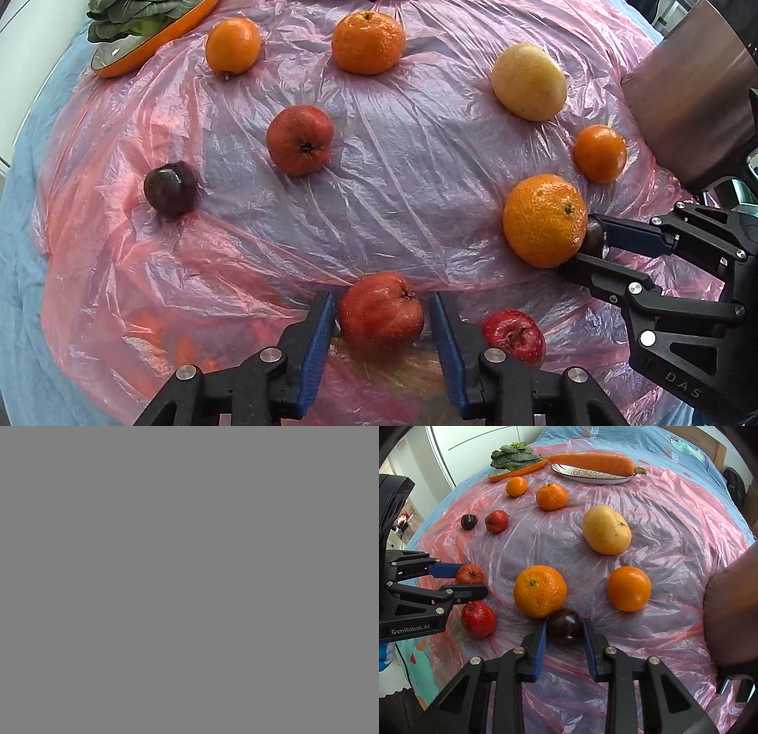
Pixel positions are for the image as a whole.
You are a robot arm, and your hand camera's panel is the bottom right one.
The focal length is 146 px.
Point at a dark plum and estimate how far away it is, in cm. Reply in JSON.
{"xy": [565, 626], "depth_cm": 10.4}
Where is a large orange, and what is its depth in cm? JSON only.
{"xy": [540, 591], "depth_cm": 10.6}
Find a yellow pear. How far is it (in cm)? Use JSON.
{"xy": [606, 529], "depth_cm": 12.0}
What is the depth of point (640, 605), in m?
0.11
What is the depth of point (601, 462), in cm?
20.1
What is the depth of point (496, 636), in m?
0.12
